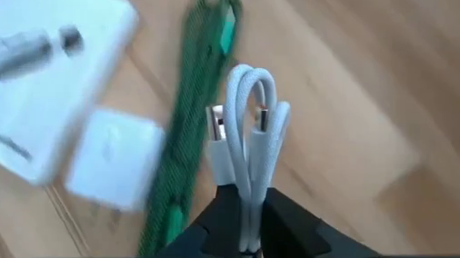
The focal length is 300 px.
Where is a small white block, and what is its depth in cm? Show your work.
Pixel: (113, 157)
Edges: (100, 203), (129, 115)
Size in pixels = √((129 − 100)² + (203 − 115)²) = 93 px
Actual size ≈ 4.6 cm
Distance from the camera = focal length × actual size / size in pixels = 300 × 4.6 / 93 = 14.8 cm
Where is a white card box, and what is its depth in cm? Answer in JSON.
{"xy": [27, 71], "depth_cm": 17.1}
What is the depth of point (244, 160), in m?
0.10
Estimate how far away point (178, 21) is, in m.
0.18
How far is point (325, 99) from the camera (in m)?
0.16
